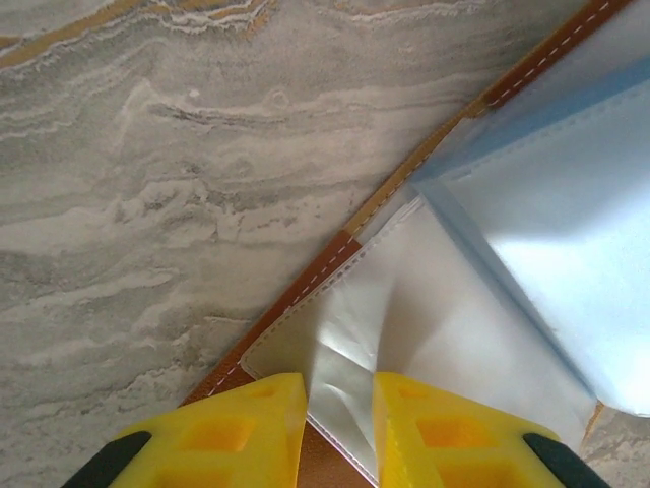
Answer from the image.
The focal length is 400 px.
- What's the camera depth reading for point (527, 114)?
- Depth: 87 mm.
- is point (242, 77) closer than 37 mm to the camera
- Nope
- what is distance of point (45, 43) to the camera
- Estimated at 71 mm.
- How far does point (45, 43) sit from point (301, 106)?
- Best guess: 48 mm.
- i need the depth for point (79, 244)
- Looks like 78 mm.
- Point (301, 106) is how far from the camera?
- 86 mm from the camera.
